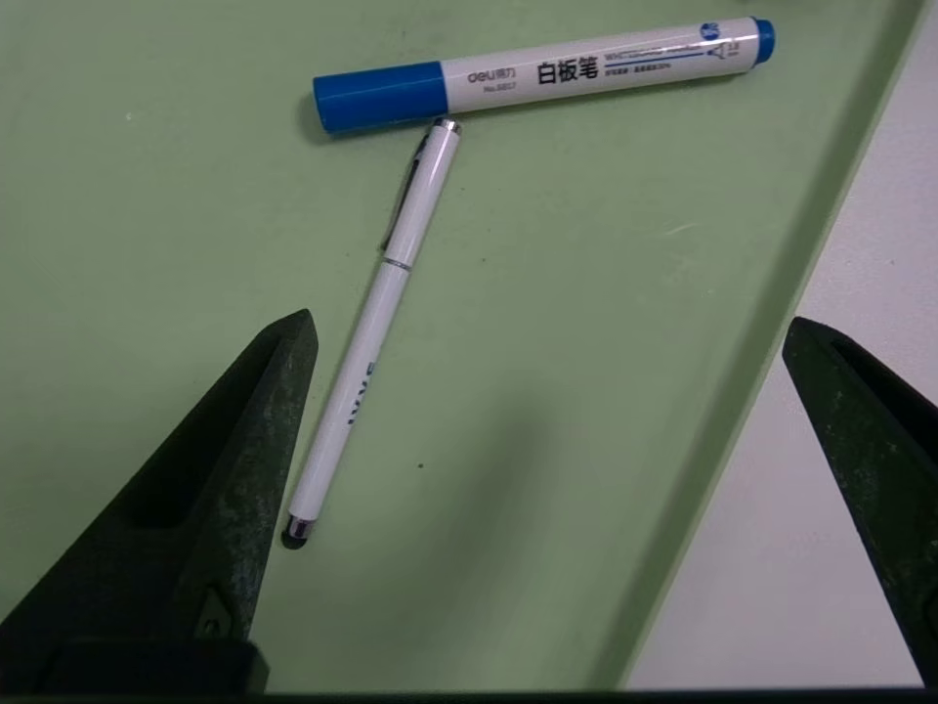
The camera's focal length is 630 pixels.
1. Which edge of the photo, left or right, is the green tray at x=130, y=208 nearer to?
left
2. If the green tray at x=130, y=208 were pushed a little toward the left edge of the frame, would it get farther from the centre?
yes
